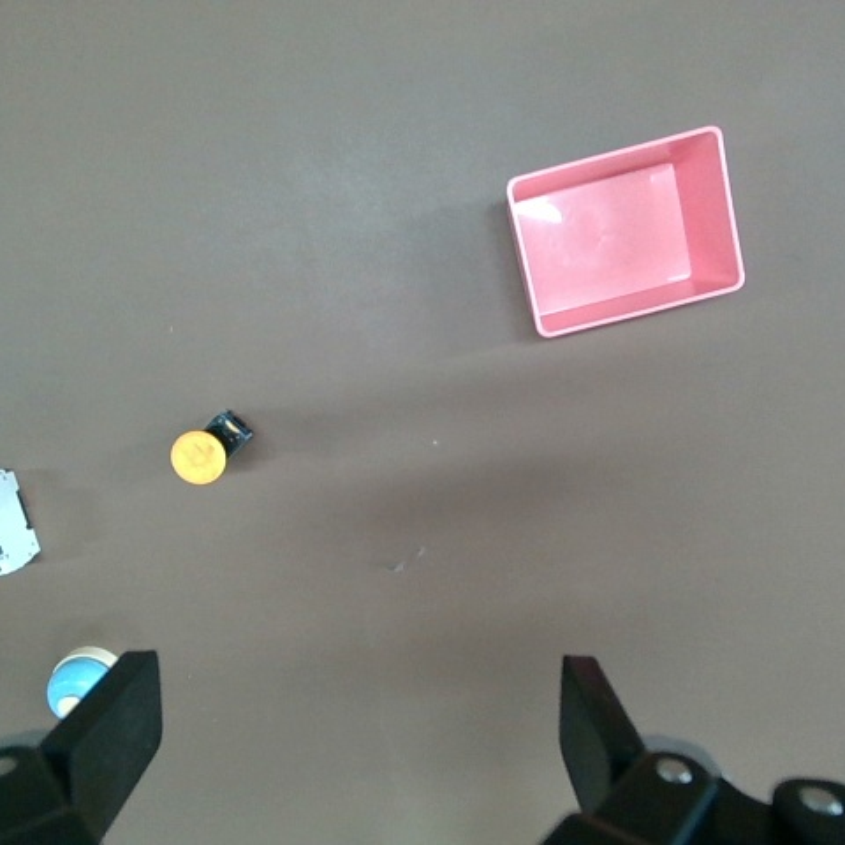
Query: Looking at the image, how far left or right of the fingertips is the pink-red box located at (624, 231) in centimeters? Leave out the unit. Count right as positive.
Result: 17.6
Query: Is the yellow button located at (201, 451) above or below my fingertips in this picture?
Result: above
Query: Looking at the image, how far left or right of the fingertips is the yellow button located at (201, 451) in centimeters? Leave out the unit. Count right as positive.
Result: -13.5
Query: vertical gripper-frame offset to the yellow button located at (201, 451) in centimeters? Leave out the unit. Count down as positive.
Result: -0.4
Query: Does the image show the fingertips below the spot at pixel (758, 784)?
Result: no
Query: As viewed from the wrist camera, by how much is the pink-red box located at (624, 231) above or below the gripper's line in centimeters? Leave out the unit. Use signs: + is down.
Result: -16.6
